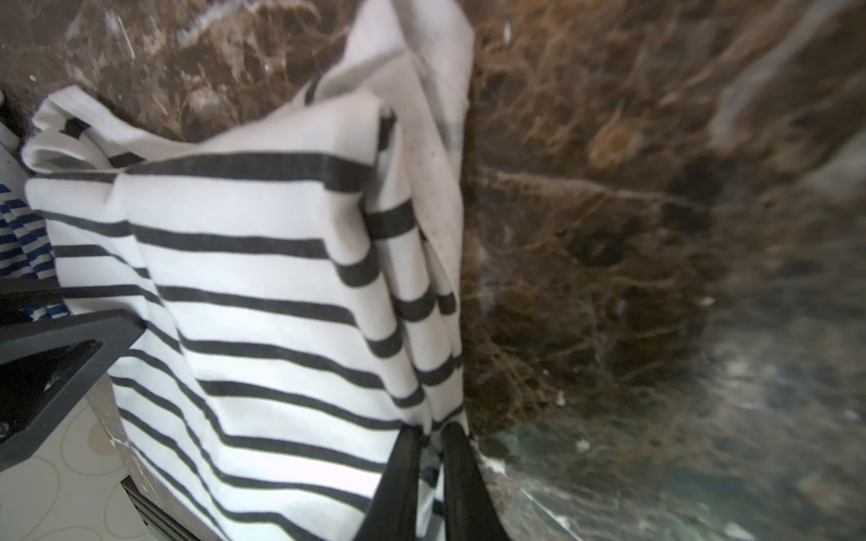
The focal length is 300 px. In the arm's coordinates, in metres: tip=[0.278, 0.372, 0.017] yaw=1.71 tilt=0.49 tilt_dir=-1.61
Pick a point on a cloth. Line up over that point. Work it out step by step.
Cloth: pixel (262, 280)
Spot straight below the gripper: (433, 442)
Error right in the image: about -0.045 m
Error up in the image: about 0.049 m
Image right, in the arm's axes = (cos(yaw), sin(yaw)) = (cos(1.71), sin(1.71)) = (-0.139, 0.990)
Image up, in the arm's axes = (-sin(yaw), cos(yaw)) = (-0.990, -0.139)
Move = error right * image right + error up * image up = -0.045 * (-0.139, 0.990) + 0.049 * (-0.990, -0.139) = (-0.042, -0.051) m
Target = tip + move = (0.278, 0.372) + (-0.042, -0.051) = (0.236, 0.321) m
Distance to move = sqrt((-0.042)^2 + (-0.051)^2) = 0.066 m
Lined up to begin with (within 0.02 m)? 0.066 >= 0.02, so no
